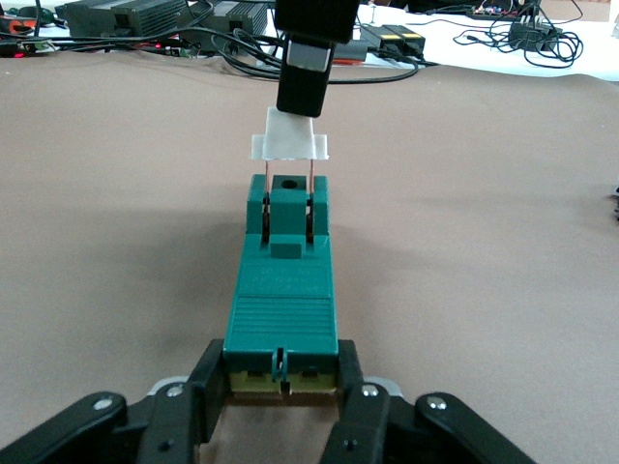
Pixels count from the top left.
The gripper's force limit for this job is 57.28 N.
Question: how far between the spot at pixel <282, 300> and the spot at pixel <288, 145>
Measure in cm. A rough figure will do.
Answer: 8 cm

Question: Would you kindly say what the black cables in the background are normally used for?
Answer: Carrying electrical power or data

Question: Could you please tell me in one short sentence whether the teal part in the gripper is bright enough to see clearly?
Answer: Yes, the teal part is lit well enough to be seen clearly.

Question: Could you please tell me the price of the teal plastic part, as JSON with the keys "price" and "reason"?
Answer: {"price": null, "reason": "The price can't be told from the photo."}

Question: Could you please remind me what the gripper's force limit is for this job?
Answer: 57.28 N

